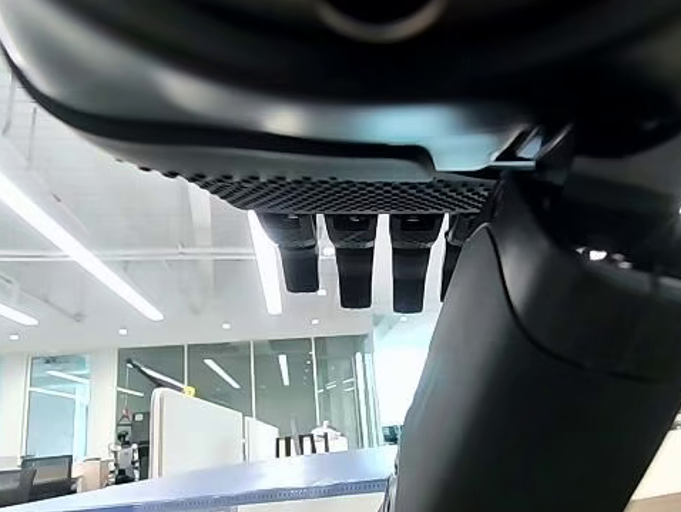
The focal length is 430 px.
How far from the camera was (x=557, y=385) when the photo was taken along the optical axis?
0.152 feet

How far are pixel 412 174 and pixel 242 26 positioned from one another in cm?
3.0

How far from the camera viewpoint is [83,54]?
2.00 inches

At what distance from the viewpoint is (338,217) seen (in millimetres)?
121

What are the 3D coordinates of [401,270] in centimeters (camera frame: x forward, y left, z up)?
(16.5, -2.3, -0.5)

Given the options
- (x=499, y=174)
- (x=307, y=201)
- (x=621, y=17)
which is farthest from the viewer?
(x=307, y=201)

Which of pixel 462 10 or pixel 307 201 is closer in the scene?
pixel 462 10

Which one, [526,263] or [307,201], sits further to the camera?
[307,201]

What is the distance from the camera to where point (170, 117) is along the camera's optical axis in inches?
2.22

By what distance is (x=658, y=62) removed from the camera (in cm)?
4.2

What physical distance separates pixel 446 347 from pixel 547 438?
0.059ft

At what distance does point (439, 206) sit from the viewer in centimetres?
9.0

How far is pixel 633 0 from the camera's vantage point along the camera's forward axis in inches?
1.54

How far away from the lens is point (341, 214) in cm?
11.2

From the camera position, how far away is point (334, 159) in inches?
2.47

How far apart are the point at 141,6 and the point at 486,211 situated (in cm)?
5.2

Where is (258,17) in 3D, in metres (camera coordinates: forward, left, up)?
(0.045, 0.008, 0.023)

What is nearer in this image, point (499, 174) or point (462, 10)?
point (462, 10)

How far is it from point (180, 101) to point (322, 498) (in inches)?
7.89

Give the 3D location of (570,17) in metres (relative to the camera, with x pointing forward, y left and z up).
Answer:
(0.041, -0.022, 0.023)

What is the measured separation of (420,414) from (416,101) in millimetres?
47

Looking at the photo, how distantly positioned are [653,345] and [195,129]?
2.31 inches

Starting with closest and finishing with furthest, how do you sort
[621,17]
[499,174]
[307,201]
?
[621,17], [499,174], [307,201]
